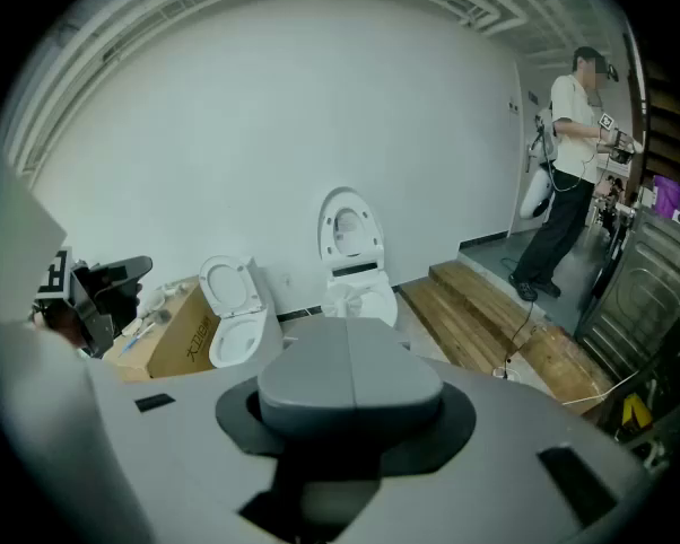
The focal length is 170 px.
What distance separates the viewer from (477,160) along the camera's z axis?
1.074 metres

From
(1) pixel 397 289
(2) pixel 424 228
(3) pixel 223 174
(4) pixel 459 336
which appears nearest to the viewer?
(3) pixel 223 174

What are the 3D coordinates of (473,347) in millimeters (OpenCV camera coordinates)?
(862, 494, 881)

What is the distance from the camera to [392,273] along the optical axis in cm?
149.3

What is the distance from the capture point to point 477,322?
3.351ft

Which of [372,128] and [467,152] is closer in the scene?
[372,128]

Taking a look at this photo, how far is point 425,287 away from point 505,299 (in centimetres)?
68.8

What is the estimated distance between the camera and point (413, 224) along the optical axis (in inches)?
50.55

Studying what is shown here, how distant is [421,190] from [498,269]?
98.2 centimetres

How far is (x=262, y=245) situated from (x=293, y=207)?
346mm

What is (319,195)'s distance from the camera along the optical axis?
1055 millimetres

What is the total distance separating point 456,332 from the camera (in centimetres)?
101.1

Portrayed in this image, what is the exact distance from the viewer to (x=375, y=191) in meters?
1.106

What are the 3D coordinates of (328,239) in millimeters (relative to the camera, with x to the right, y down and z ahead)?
(-73, -197, 1033)

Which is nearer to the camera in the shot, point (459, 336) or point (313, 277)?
point (459, 336)

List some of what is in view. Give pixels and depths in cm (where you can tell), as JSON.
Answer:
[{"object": "person", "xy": [568, 131]}, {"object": "toilet", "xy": [354, 266], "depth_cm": 112.1}]

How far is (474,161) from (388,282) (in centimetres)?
132.9

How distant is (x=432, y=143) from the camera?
98.1 centimetres
